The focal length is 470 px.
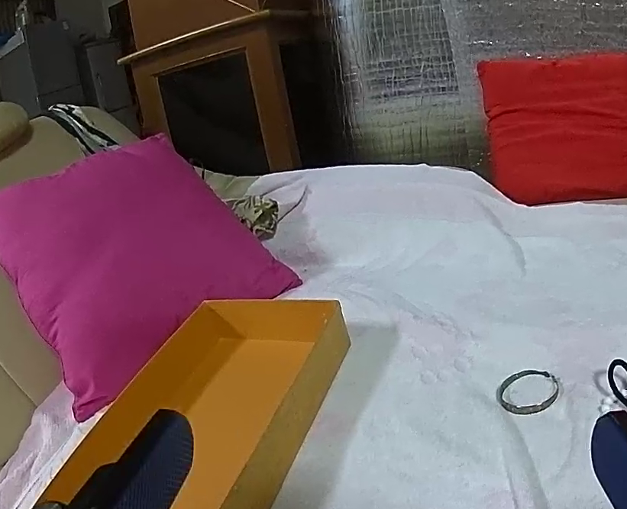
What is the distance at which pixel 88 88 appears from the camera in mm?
4234

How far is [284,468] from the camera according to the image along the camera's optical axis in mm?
392

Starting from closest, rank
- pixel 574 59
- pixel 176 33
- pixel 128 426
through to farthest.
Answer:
pixel 128 426 < pixel 574 59 < pixel 176 33

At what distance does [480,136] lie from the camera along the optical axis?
1.146 metres

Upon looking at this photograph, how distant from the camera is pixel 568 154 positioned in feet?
2.906

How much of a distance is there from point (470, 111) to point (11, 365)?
1136 mm

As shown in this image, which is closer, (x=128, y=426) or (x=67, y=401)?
(x=128, y=426)

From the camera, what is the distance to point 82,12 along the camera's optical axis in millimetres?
4540

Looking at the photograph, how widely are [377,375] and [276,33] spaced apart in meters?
0.855

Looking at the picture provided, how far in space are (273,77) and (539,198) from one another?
65.0 cm

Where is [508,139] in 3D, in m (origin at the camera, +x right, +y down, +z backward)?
(0.427, -0.264, -0.964)

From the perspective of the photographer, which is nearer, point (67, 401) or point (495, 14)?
point (67, 401)

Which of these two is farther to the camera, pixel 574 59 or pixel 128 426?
pixel 574 59

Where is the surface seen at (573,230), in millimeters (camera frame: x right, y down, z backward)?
(424, -45, -685)

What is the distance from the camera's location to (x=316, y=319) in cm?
54.6

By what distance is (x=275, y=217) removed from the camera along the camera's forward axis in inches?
32.49

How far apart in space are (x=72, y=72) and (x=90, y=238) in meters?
4.341

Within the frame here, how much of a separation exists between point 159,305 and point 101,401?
14.8cm

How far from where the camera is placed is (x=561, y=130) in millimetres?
906

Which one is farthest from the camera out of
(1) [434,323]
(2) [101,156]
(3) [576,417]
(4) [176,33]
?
(4) [176,33]

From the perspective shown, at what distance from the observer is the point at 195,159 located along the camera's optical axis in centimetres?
120.3

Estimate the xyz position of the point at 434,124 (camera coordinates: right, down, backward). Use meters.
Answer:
(0.314, -0.350, -1.183)

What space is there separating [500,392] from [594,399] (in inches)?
3.78
